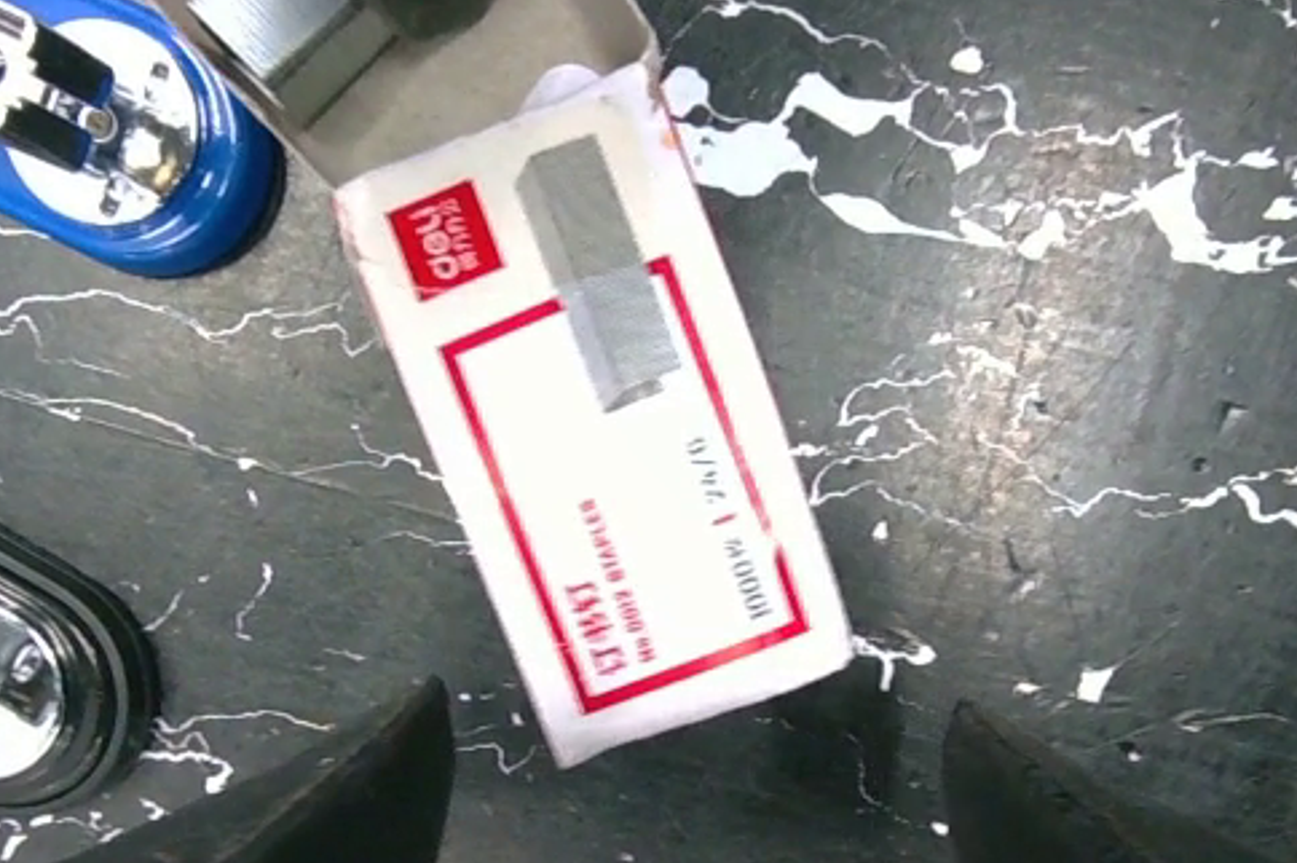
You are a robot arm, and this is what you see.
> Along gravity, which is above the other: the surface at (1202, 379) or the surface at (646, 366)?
the surface at (646, 366)
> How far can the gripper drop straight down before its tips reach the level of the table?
2.3 centimetres
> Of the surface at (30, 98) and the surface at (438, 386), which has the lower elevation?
the surface at (30, 98)
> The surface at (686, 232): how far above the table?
5.2 centimetres
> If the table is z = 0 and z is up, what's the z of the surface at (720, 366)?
5.3 centimetres
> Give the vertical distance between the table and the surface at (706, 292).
5.3 centimetres
